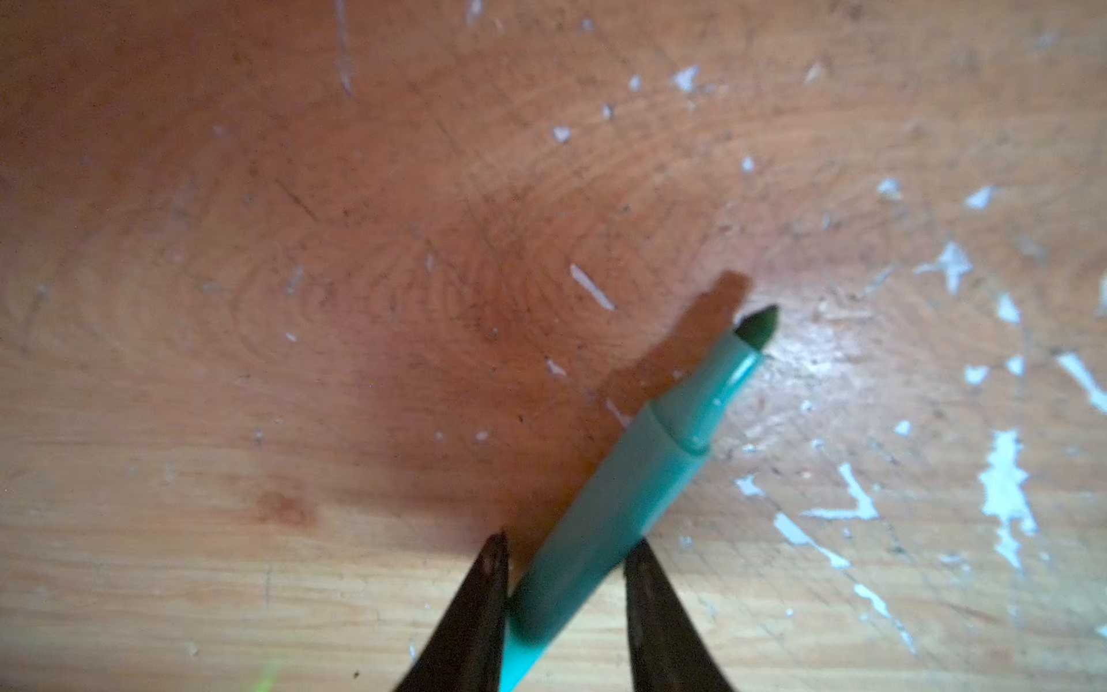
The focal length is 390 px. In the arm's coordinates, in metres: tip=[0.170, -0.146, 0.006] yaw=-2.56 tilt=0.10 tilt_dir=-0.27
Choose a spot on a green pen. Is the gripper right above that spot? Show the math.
Green pen: at (663, 450)
Where the gripper would land: (560, 557)
Gap right in the picture ≈ 0.021 m
Gap up in the picture ≈ 0.032 m
Picture right, in the arm's axes = (cos(yaw), sin(yaw)) = (cos(-2.56), sin(-2.56)) = (-0.836, -0.549)
Picture up, in the arm's axes = (-sin(yaw), cos(yaw)) = (0.549, -0.836)
Move = gap right × picture right + gap up × picture up = 0.021 × (-0.836, -0.549) + 0.032 × (0.549, -0.836) = (0.000, -0.038) m
New position = tip + move = (0.170, -0.146) + (0.000, -0.038) = (0.170, -0.184) m
Length of the move = √(0.000² + (-0.038)²) = 0.038 m
Lined up (within 0.02 m)? 0.038 ≥ 0.02, so no
